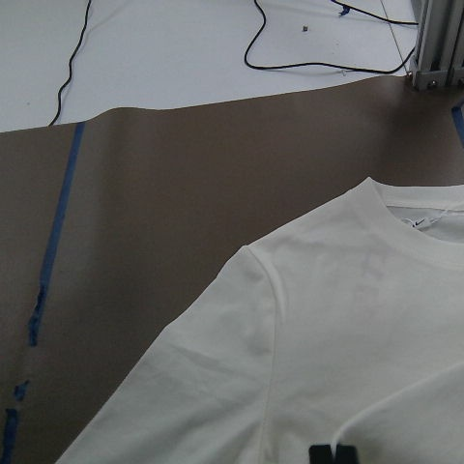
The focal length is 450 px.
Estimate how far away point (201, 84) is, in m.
0.679
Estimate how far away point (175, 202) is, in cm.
42.7
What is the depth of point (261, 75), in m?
0.678
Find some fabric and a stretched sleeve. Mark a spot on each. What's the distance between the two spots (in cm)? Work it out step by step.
Fabric: pixel (408, 324), depth ≈ 34.1 cm
Stretched sleeve: pixel (189, 405), depth ≈ 32.4 cm
Offset across the image ≈ 17.2 cm
Depth offset = 34.1 - 32.4 = 1.7 cm
Total distance = √(offset across the image² + depth offset²) = √(17.2² + 1.7²) = 17.3 cm
